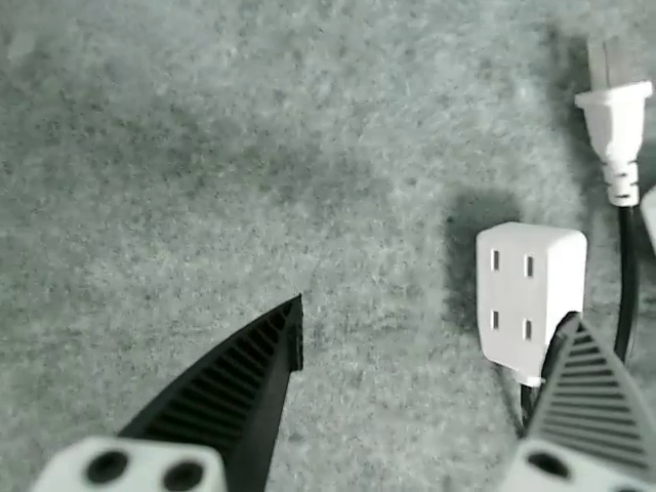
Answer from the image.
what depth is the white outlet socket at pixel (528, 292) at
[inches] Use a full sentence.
The white outlet socket at pixel (528, 292) is at a depth of 6.1 inches.

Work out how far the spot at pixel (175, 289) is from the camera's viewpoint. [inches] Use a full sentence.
The spot at pixel (175, 289) sits 7.4 inches from the camera.

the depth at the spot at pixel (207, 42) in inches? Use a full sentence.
The picture puts the spot at pixel (207, 42) at a depth of 6.4 inches.

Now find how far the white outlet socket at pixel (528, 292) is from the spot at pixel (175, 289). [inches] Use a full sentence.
The direct distance between the spot at pixel (175, 289) and the white outlet socket at pixel (528, 292) works out to 5.2 inches.

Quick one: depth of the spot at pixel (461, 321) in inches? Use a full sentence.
The spot at pixel (461, 321) sits 7.1 inches from the camera.

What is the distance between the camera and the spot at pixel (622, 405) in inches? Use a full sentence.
Measured from the camera, the spot at pixel (622, 405) is 3.3 inches away.

